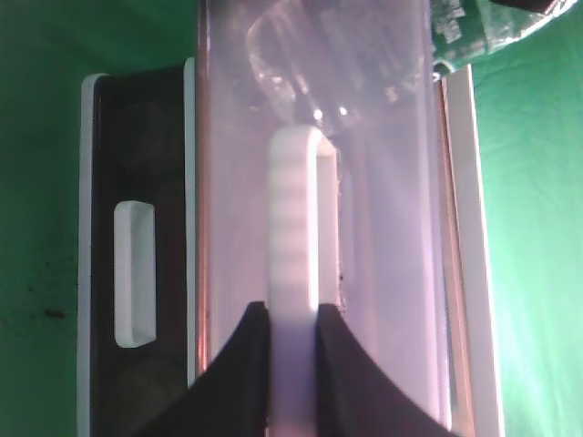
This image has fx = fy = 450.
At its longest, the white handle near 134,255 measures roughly 10 centimeters.
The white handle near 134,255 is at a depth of 31 centimeters.
